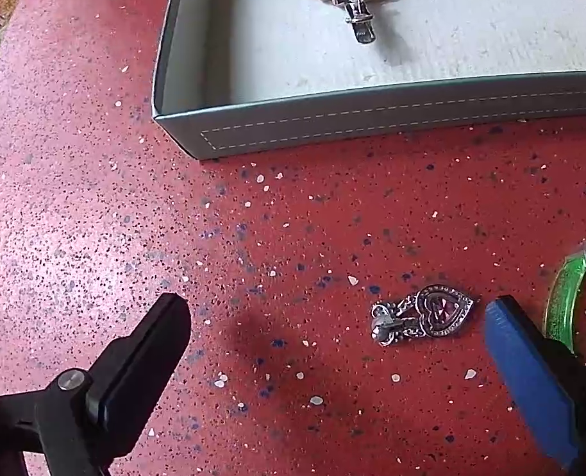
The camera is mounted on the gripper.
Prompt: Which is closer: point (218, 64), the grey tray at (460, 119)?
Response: grey tray at (460, 119)

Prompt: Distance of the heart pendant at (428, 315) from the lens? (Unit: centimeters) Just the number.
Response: 12.1

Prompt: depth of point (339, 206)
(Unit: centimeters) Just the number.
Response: 14.0

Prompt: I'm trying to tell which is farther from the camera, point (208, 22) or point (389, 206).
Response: point (208, 22)

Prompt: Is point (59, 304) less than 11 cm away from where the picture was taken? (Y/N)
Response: N

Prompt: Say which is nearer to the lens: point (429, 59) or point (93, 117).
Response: point (429, 59)

